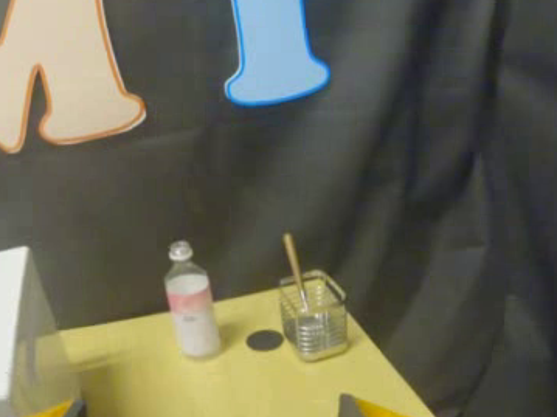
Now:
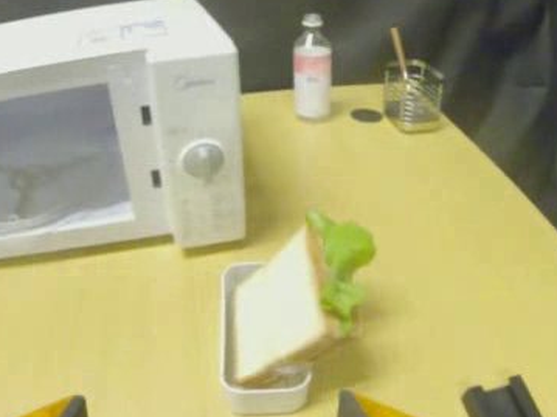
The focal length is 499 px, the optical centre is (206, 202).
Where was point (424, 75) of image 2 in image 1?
[324, 288]
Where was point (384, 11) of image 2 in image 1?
[275, 210]
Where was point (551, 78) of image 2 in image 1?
[491, 232]
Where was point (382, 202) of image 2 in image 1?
out of view
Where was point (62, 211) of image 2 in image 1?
out of view
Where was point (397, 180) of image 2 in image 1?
out of view
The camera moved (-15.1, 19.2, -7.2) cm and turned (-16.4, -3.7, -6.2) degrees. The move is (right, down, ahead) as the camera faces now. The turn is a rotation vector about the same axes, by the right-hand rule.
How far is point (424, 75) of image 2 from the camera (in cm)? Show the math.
Same point in image 1: (324, 288)
Lens distortion: too large to triangulate
Estimated depth ≈ 71.3 cm
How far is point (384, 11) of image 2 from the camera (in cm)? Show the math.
Same point in image 1: (275, 210)
Lens distortion: too large to triangulate
Estimated depth ≈ 78.1 cm
